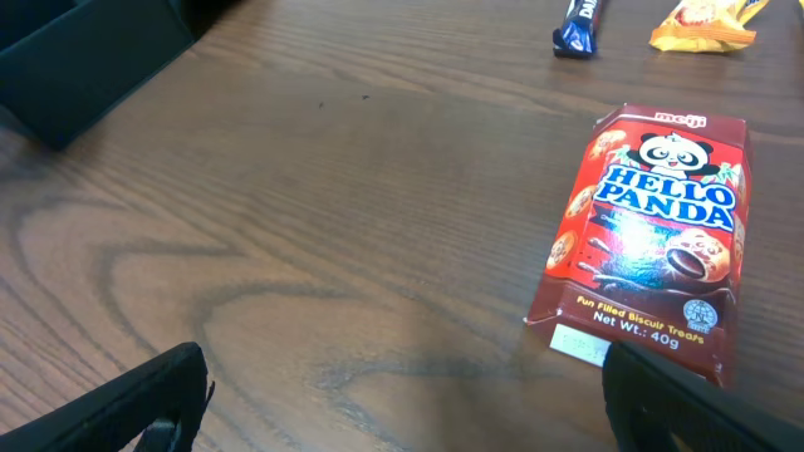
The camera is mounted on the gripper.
Q1. Work out whether, in its camera frame, the gripper shifts up or down to point straight at the yellow snack pack at pixel (701,26).
A1. Nudge it up.

Q2. Tell me the along-axis distance from the gripper's tips to the yellow snack pack at pixel (701,26). A rough figure will do.
A2. The yellow snack pack at pixel (701,26): 252 mm.

Q3. Should you shift left or right to be lined up with the yellow snack pack at pixel (701,26)?
A3. I'm going with right.

Q4. how far forward along the tool axis is the Hello Panda box at pixel (641,283) relative to the finger tips
A rough figure will do.
A4. About 70 mm, forward only.

Q5. Must the end effector translate rightward to align with the Hello Panda box at pixel (641,283)?
A5. yep

